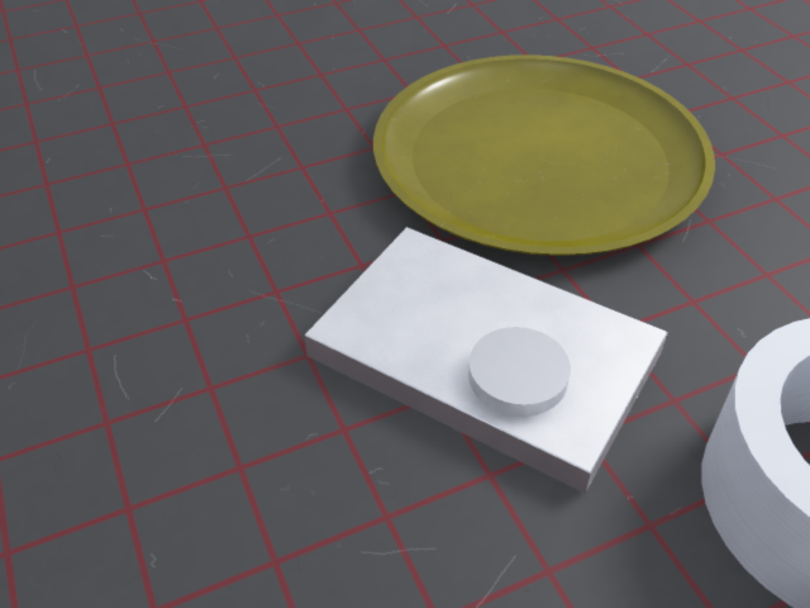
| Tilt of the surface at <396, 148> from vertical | 62 deg |
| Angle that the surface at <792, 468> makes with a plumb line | 90 deg |
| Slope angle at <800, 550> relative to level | 90 deg |
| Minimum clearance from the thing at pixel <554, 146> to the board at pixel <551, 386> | 0.8 cm |
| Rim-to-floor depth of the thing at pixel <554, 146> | 1.1 cm |
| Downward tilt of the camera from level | 46 deg |
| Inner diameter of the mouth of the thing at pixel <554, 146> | 17.7 cm |
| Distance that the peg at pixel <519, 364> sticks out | 0.8 cm |
